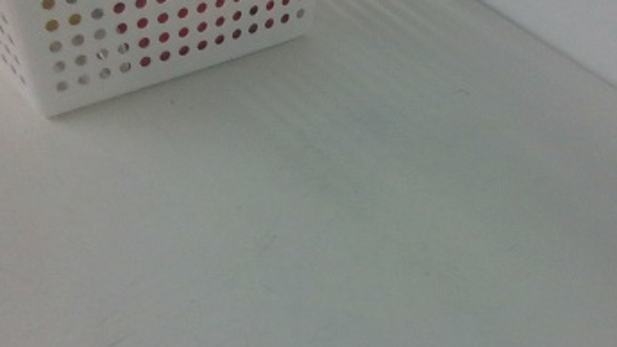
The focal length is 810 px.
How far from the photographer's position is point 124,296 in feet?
1.595

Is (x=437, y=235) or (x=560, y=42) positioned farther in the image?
(x=560, y=42)

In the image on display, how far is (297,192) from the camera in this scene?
564 mm

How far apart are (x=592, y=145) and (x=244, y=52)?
0.963 feet

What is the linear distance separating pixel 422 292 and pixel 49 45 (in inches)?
11.57

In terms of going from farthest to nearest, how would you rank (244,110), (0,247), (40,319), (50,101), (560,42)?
(560,42) > (244,110) > (50,101) > (0,247) > (40,319)

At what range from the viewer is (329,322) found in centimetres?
47.6

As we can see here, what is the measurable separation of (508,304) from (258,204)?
18.0cm

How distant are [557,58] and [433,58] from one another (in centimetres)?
11.5

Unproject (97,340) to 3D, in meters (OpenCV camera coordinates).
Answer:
(-0.118, 0.094, 0.460)

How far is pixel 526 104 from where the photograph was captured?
661mm

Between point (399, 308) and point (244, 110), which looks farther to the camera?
point (244, 110)

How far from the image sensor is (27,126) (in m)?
0.603

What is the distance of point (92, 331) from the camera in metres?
0.464

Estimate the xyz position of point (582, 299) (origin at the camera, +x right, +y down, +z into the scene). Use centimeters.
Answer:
(17.4, 8.0, 49.9)

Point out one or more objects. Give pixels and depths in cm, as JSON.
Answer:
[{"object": "table", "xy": [396, 304], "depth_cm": 48.9}]

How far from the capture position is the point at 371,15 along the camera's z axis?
75.7 centimetres

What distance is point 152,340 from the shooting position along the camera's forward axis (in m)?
0.462
